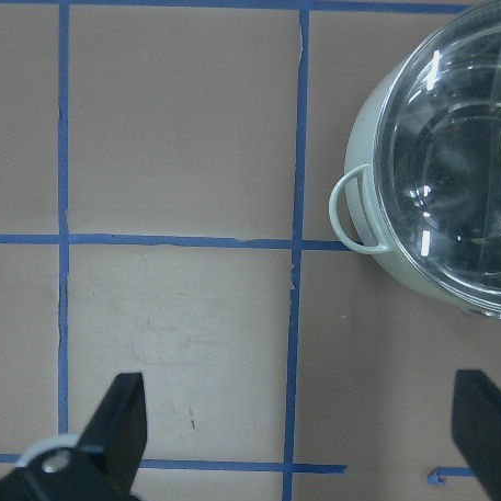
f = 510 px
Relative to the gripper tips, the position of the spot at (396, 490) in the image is lower.
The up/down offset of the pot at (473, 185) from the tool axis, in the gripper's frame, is 4 centimetres up.
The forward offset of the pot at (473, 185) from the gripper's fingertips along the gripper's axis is 30 centimetres.
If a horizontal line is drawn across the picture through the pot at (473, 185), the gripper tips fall below it.
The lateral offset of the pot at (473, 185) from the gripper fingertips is 16 centimetres to the right.
